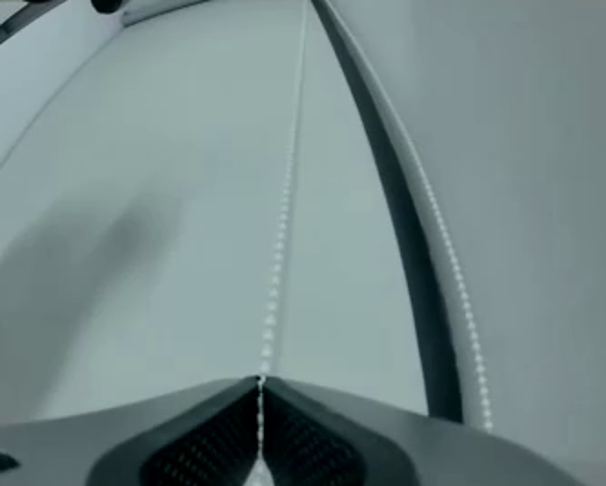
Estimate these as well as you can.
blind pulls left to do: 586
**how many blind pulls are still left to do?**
there are 586 blind pulls left to do.

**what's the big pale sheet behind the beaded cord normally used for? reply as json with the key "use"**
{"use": "covering a window to block light or give privacy"}

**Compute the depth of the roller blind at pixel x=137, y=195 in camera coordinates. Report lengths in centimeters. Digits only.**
28.6

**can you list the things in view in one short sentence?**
there's a pale roller blind, a white beaded cord, a dark strip along the blind's edge, a plain pale wall and the gripper's dark fingers.

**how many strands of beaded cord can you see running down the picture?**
two strands

